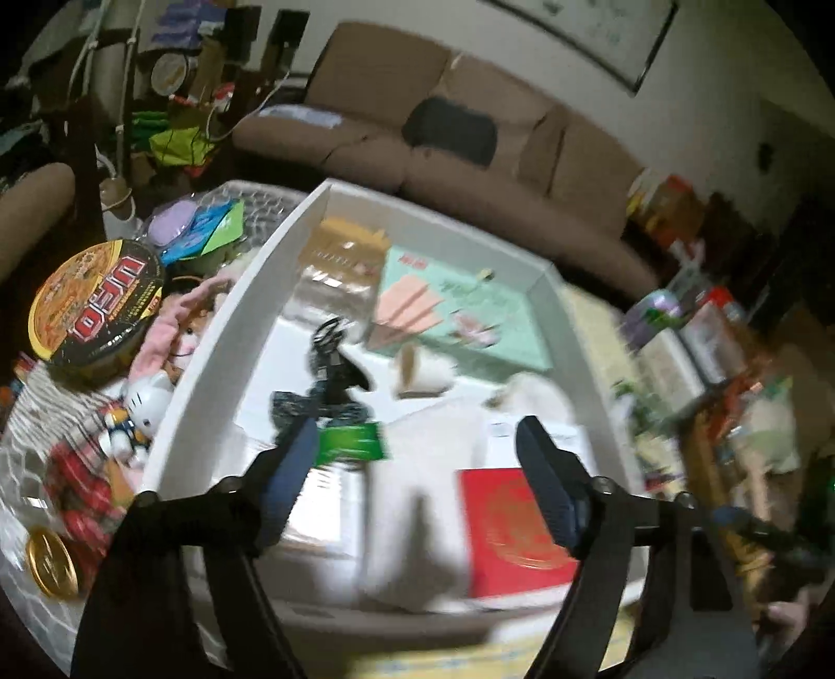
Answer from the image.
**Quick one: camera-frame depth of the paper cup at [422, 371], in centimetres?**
27.9

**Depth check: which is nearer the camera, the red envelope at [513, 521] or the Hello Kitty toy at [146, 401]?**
Hello Kitty toy

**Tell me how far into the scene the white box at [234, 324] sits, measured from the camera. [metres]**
0.168

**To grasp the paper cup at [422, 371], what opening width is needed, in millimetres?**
62

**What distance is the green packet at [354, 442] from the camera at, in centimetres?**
21.3

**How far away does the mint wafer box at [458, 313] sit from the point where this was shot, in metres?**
0.342

